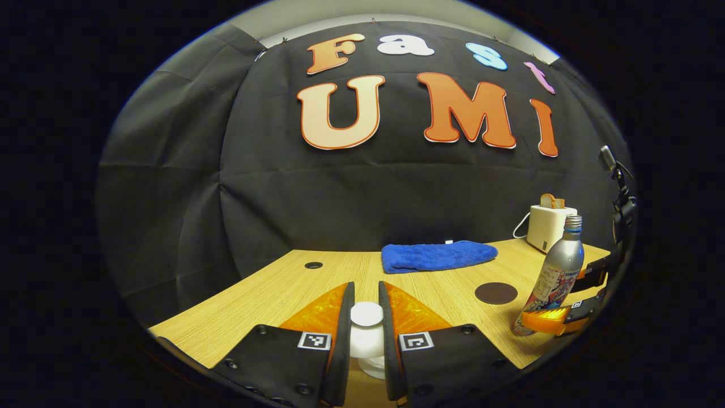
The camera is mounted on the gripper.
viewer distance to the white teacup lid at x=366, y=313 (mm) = 94
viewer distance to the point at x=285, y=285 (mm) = 376
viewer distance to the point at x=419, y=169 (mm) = 563
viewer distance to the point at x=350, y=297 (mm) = 111
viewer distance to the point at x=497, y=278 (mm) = 313
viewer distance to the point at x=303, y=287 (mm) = 373
